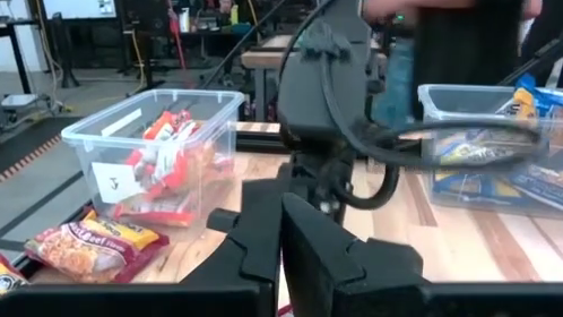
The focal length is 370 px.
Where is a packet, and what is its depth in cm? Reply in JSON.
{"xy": [100, 250], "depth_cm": 43.4}
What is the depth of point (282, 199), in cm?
10.1
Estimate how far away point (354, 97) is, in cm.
26.9
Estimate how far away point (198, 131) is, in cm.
48.7
